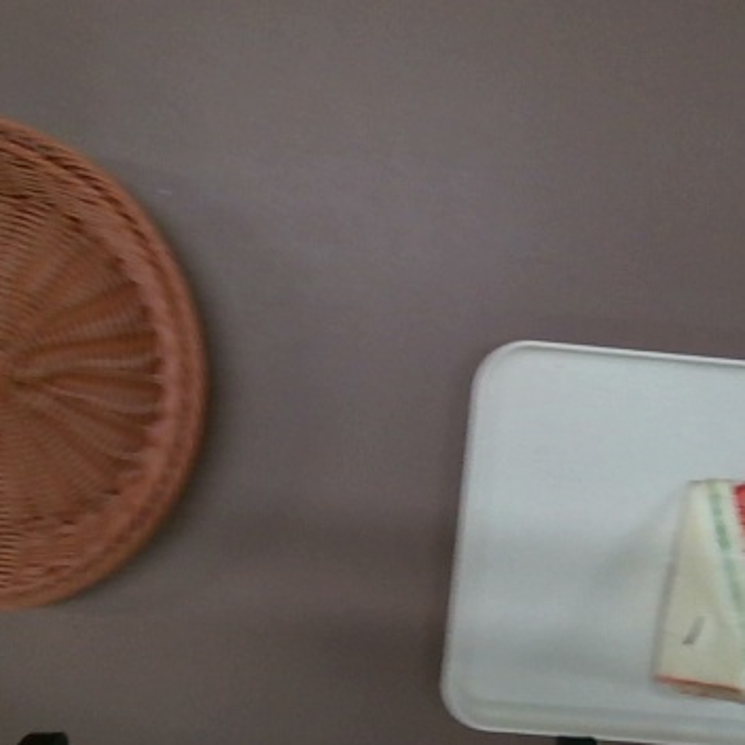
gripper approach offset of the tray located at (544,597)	38.2 cm.
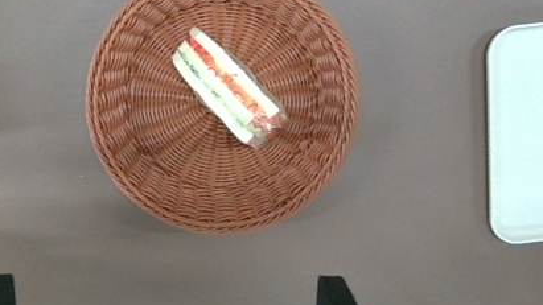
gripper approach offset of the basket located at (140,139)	44.0 cm.
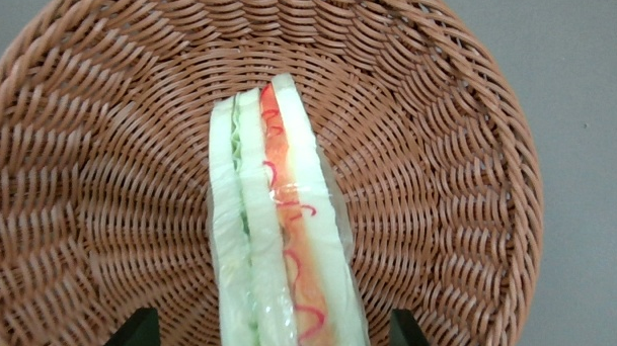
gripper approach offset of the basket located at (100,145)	8.1 cm.
